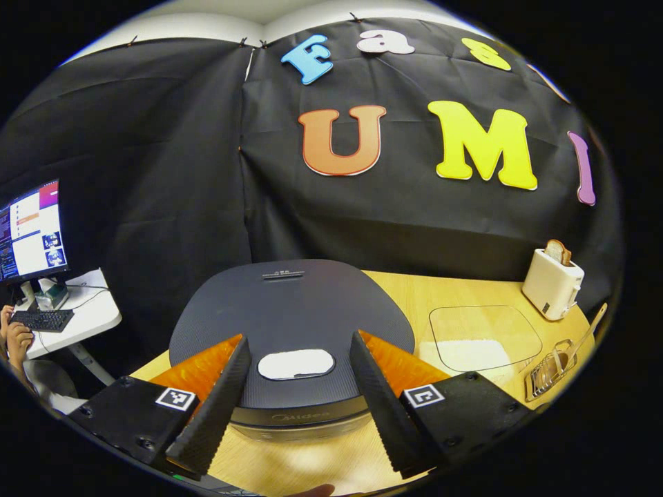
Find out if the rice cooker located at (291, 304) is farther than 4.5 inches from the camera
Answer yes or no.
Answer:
Yes.
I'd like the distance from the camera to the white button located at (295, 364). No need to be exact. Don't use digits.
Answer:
Five inches.
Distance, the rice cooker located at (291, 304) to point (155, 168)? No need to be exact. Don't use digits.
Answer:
Thirty-one inches.
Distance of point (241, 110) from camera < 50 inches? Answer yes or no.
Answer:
Yes.
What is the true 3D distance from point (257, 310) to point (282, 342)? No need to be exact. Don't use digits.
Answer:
Two inches.
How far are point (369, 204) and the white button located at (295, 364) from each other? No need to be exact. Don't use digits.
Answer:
Twenty-four inches.
